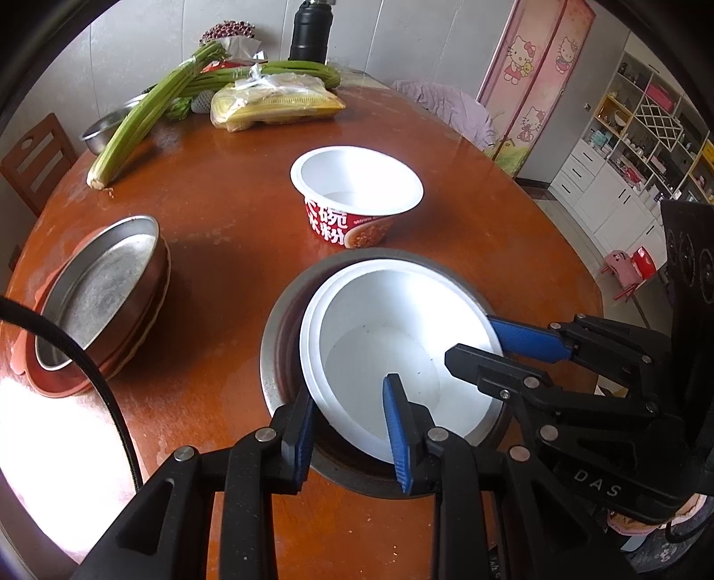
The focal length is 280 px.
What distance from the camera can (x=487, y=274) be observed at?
0.809 feet

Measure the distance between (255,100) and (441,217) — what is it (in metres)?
0.315

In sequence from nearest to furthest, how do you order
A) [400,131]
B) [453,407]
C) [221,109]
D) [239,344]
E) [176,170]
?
[453,407] < [239,344] < [176,170] < [221,109] < [400,131]

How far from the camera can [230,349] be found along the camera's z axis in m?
0.169

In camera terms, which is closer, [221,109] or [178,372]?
[178,372]

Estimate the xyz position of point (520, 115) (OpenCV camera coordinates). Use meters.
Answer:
(1.184, -1.401, 1.305)

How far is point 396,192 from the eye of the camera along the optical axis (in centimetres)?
22.8

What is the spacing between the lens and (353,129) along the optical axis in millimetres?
375

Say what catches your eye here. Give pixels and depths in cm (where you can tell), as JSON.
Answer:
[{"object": "stacked plates", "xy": [98, 286]}, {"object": "noodle cup", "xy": [357, 210], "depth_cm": 17.7}, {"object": "white bowl", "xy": [393, 312], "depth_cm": 16.3}, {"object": "steel basin", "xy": [277, 339], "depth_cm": 12.8}, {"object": "counter", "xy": [223, 250], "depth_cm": 20.9}]

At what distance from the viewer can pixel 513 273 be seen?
25.7 cm

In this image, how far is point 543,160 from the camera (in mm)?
1828

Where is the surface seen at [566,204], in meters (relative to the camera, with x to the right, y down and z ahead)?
(2.282, -1.156, 2.119)

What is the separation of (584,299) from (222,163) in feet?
1.643

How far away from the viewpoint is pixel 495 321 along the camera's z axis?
0.145 m

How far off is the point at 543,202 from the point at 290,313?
2.971 meters

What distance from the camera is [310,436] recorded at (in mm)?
90

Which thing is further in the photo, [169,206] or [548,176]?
[548,176]

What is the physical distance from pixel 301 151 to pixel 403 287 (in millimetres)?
266
